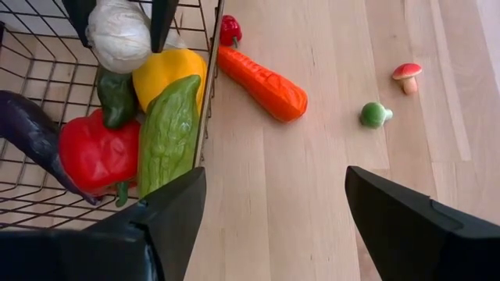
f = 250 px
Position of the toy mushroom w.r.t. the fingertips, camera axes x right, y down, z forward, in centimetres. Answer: (17.3, -9.3, 17.8)
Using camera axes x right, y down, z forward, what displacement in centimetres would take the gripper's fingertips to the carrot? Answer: (0.5, -8.4, 17.0)
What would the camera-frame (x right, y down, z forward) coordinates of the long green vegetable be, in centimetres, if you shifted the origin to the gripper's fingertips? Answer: (-7.5, -2.4, 9.8)
